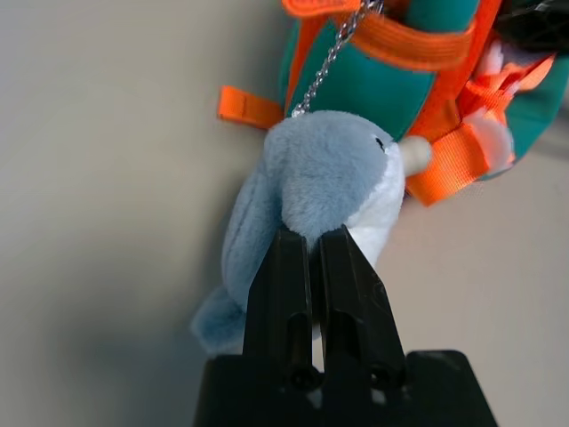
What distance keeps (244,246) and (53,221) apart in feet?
0.315

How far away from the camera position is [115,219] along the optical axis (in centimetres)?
16.7

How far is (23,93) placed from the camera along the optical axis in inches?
7.25

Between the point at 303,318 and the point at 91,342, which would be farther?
the point at 91,342

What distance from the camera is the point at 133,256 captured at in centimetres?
16.1

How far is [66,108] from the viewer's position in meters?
0.187

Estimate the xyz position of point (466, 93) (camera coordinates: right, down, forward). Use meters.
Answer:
(0.093, -0.063, 0.180)

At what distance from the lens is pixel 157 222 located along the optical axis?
172 millimetres

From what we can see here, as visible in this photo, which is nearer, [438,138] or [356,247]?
[356,247]

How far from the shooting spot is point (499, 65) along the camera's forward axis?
0.185 meters

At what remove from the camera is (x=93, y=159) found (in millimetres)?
178

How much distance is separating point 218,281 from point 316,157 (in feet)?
0.273

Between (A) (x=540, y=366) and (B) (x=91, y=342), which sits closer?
(B) (x=91, y=342)

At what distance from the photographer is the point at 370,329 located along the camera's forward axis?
0.075 meters

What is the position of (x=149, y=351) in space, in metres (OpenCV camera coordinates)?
(-0.057, 0.058, 0.145)

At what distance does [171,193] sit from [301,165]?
0.089 metres

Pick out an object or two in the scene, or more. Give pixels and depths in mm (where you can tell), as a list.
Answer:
- small chain (325,68)
- grey-white plush toy (329,183): 115 mm

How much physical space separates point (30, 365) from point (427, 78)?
0.618 feet
